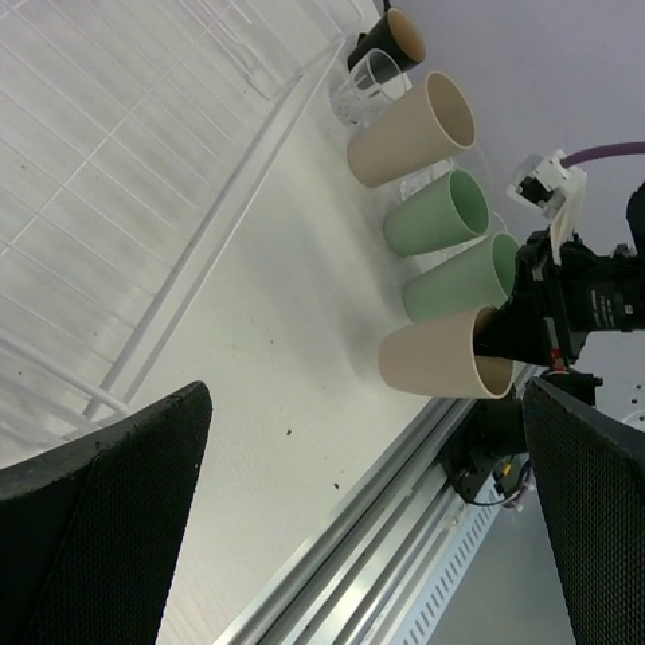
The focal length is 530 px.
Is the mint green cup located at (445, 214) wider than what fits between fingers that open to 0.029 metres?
yes

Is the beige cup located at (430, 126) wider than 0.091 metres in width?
no

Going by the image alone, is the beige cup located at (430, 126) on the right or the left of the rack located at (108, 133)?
right

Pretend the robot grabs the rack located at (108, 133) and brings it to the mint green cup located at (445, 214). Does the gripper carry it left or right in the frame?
right

